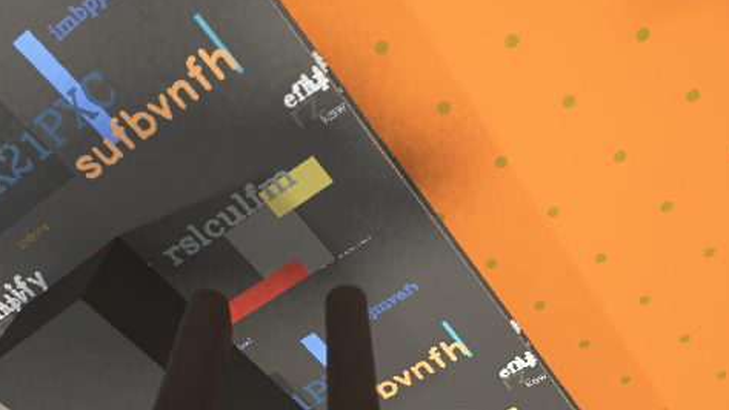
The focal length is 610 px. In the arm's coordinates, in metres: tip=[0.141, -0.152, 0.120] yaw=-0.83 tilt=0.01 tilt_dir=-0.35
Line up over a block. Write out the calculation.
Block: at (116, 375)
Spot straight below the gripper: (289, 192)
Offset right in the picture ≈ -0.041 m
Offset up in the picture ≈ -0.033 m
Picture right, in the arm's axes = (cos(yaw), sin(yaw)) = (cos(-0.83), sin(-0.83)) = (0.675, -0.738)
Picture up, in the arm's axes = (-sin(yaw), cos(yaw)) = (0.738, 0.675)
Move = offset right × picture right + offset up × picture up = -0.041 × (0.675, -0.738) + (-0.033) × (0.738, 0.675) = (-0.052, 0.008) m
Goal = tip + move = (0.141, -0.152) + (-0.052, 0.008) = (0.089, -0.144) m
Distance to move = √((-0.052)² + 0.008²) = 0.053 m
Lined up before the move (within 0.02 m)? 0.053 ≥ 0.02, so no
